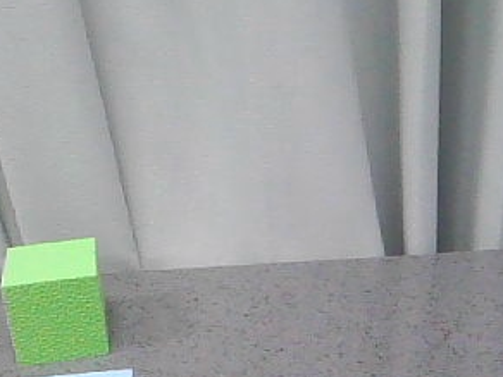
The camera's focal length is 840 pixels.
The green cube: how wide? 5.9cm.
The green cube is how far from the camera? 54.1cm.
